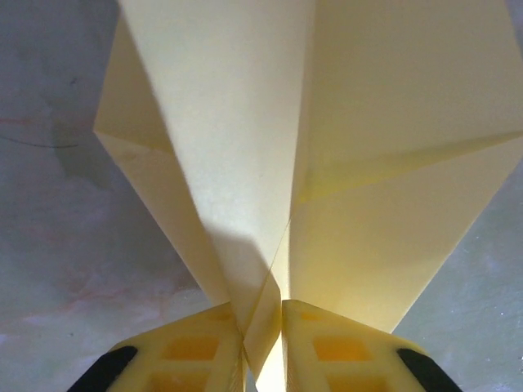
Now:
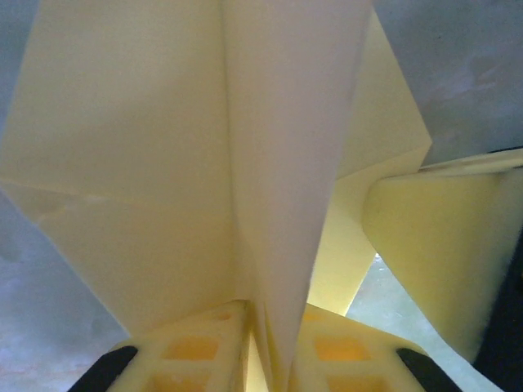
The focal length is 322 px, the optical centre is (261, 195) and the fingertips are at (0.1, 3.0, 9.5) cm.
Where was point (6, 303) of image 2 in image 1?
[97, 230]
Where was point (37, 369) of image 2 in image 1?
[125, 294]
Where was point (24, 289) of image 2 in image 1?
[113, 217]
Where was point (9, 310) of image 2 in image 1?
[101, 237]
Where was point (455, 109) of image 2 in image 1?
out of view
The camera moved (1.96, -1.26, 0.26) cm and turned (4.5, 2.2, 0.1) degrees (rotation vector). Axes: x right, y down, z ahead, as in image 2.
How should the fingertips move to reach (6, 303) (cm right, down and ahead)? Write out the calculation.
In image 1: (97, 230)
Lens distortion: small
With the camera's turn undone = (97, 230) rotated by (-4.5, -2.2, -0.1) degrees = (79, 257)
Disparity in x = 79 - 6 = 73 px
Pixels from centre = 79 - 261 = -182 px
Depth = (focal length * move right - pixels from centre * move ahead) / disparity = (322 * 1.96 - (-182) * 0.26) / 73 = (631.12 - (-47.32)) / 73 = 678.44 / 73 = 9.3 cm
Right of the camera = (x - centre x) * depth / focal length = (6 - 261) * 9.3 / 322 = -7.4 cm
Down from the camera = (y - centre y) * depth / focal length = (303 - 195) * 9.3 / 322 = 3.1 cm
Offset = (right, down, depth) - fingertips = (-7.4, 3.1, 9.3) - (0.1, 3.0, 9.5) = (-7.5, 0.1, -0.2) cm
Between the fingers? no
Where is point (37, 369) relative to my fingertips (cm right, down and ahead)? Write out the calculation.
In image 1: (125, 294)
Lens distortion: small
With the camera's turn undone = (125, 294) rotated by (-4.5, -2.2, -0.1) degrees = (106, 325)
Disparity in x = 106 - 37 = 69 px
Pixels from centre = 106 - 261 = -155 px
Depth = (focal length * move right - pixels from centre * move ahead) / disparity = (322 * 1.96 - (-155) * 0.26) / 69 = (631.12 - (-40.3)) / 69 = 671.42 / 69 = 9.7 cm
Right of the camera = (x - centre x) * depth / focal length = (37 - 261) * 9.7 / 322 = -6.7 cm
Down from the camera = (y - centre y) * depth / focal length = (369 - 195) * 9.7 / 322 = 5.2 cm
Offset = (right, down, depth) - fingertips = (-6.7, 5.2, 9.7) - (0.1, 3.0, 9.5) = (-6.8, 2.2, 0.2) cm
Between the fingers? no
